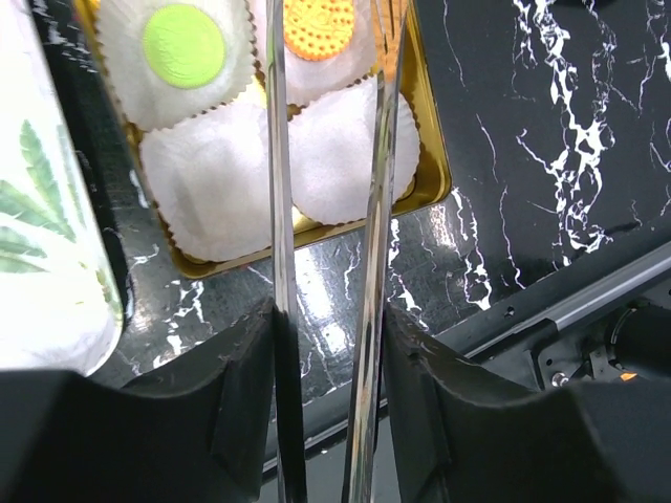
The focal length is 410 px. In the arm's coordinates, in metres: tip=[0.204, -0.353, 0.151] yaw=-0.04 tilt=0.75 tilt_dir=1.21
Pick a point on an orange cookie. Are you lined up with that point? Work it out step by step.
Orange cookie: at (318, 25)
Going straight down, the gripper lands at: (277, 251)
Error right in the image ~ 0.022 m
Error up in the image ~ 0.140 m
Image right, in the arm's axes = (cos(yaw), sin(yaw)) = (cos(-0.04), sin(-0.04)) = (0.999, -0.040)
Image up, in the arm's axes = (-sin(yaw), cos(yaw)) = (0.040, 0.999)
Move = error right * image right + error up * image up = 0.022 * (0.999, -0.040) + 0.140 * (0.040, 0.999) = (0.028, 0.139) m
Target = tip + move = (0.204, -0.353) + (0.028, 0.139) = (0.232, -0.214) m
Length of the move = sqrt(0.028**2 + 0.139**2) = 0.142 m
Lined up (within 0.02 m)? 0.142 >= 0.02, so no
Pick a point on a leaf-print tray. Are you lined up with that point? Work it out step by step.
Leaf-print tray: at (61, 320)
Going straight down, the gripper lands at: (277, 251)
Error right in the image ~ -0.133 m
Error up in the image ~ -0.038 m
Image right, in the arm's axes = (cos(yaw), sin(yaw)) = (cos(-0.04), sin(-0.04)) = (0.999, -0.040)
Image up, in the arm's axes = (-sin(yaw), cos(yaw)) = (0.040, 0.999)
Move = error right * image right + error up * image up = -0.133 * (0.999, -0.040) + (-0.038) * (0.040, 0.999) = (-0.134, -0.033) m
Target = tip + move = (0.204, -0.353) + (-0.134, -0.033) = (0.070, -0.386) m
Length of the move = sqrt((-0.134)**2 + (-0.033)**2) = 0.138 m
Lined up (within 0.02 m)? 0.138 >= 0.02, so no
